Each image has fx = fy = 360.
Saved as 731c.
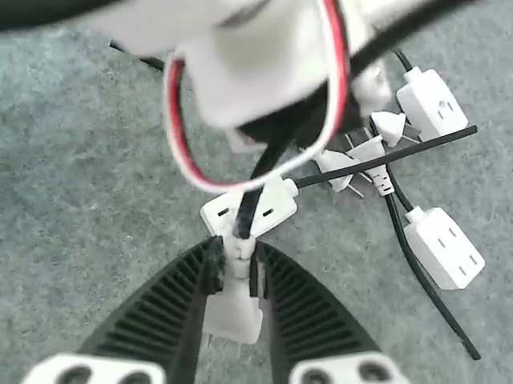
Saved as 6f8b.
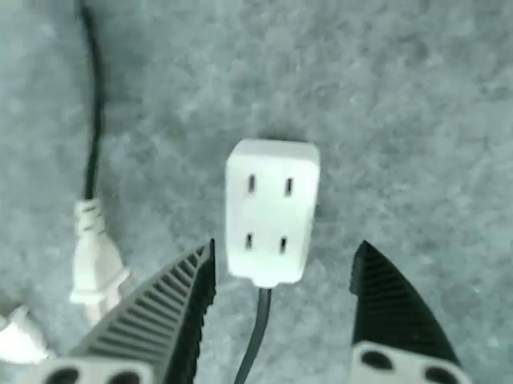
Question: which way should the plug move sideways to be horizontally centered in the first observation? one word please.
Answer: left

